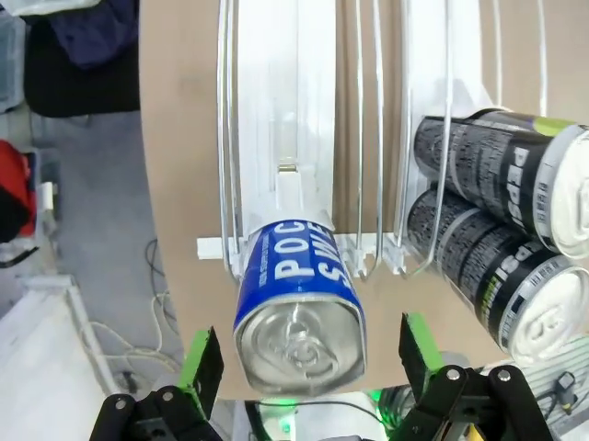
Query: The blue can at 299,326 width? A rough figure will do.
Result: Approx. 0.04 m
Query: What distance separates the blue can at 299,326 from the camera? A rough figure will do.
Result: Approx. 0.11 m
